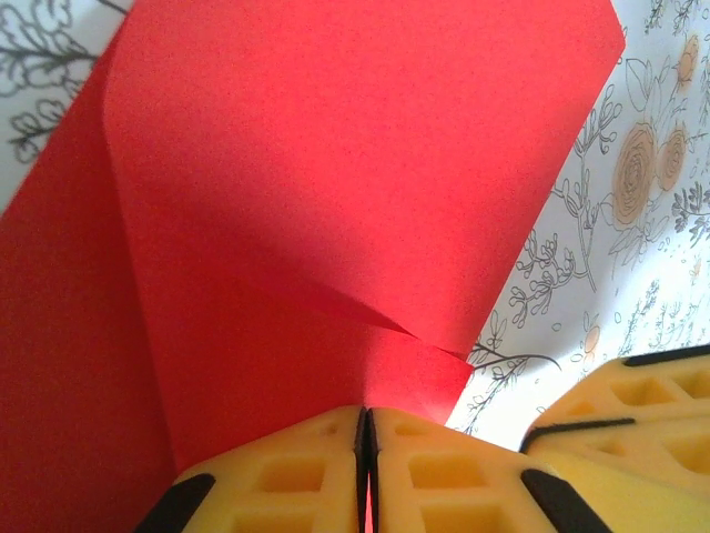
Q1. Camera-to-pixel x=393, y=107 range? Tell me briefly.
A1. The distance between the lens and pixel x=393, y=107 is 0.081 m.

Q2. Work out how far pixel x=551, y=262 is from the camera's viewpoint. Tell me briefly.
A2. Pixel x=551, y=262 appears at a camera distance of 0.136 m.

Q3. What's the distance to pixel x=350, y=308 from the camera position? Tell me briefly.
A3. From the viewpoint of this photo, pixel x=350, y=308 is 0.085 m away.

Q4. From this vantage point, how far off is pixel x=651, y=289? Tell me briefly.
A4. The estimated depth of pixel x=651, y=289 from the camera is 0.208 m.

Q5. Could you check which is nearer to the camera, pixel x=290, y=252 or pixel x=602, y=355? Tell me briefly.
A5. For pixel x=290, y=252 versus pixel x=602, y=355, closer to the camera is pixel x=290, y=252.

